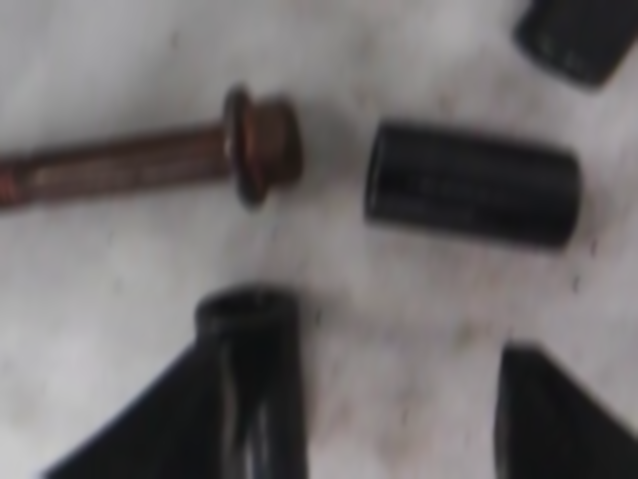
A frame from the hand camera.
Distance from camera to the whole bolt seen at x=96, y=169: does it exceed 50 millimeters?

yes

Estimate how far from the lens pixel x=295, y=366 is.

Depth: 133 millimeters.

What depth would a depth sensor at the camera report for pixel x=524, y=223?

The camera is 121 millimeters from pixel x=524, y=223.

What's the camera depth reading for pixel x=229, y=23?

Close to 130 millimeters.

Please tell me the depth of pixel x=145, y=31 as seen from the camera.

It's 131 millimeters away.

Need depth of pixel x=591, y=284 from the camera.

Approximately 138 millimeters.

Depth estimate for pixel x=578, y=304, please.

Roughly 139 millimeters.

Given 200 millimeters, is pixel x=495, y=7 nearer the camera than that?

yes

